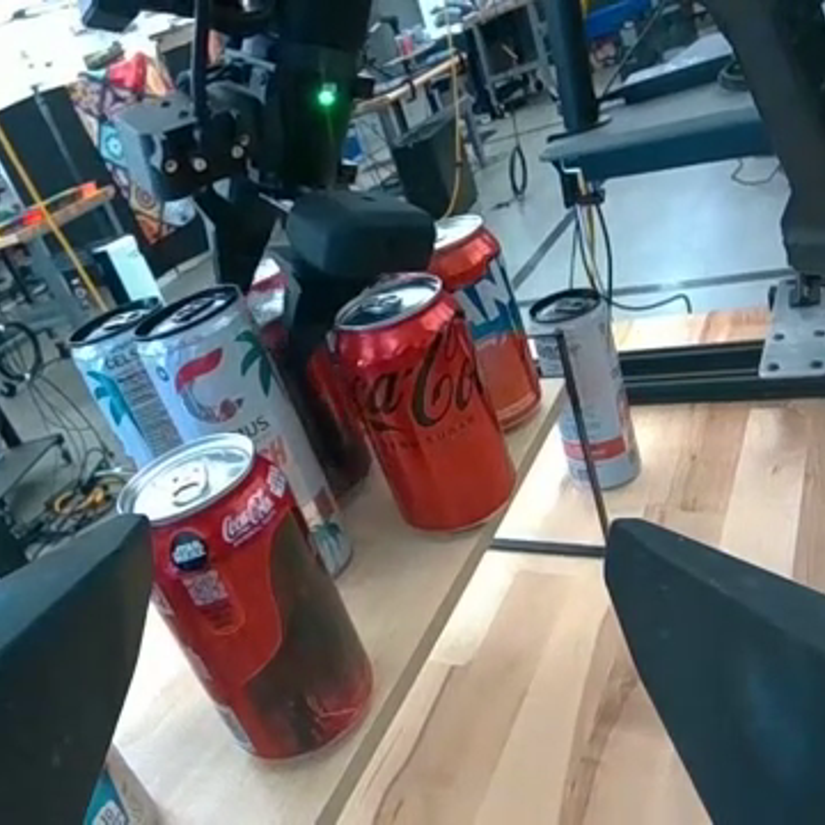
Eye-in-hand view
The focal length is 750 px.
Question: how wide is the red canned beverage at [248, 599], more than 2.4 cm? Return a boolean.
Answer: true

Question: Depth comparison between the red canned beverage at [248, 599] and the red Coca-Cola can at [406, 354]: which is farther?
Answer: the red Coca-Cola can

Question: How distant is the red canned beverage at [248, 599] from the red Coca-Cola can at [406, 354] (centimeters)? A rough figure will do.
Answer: 15 cm

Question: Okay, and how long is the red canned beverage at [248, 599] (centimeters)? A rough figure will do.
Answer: 13 cm

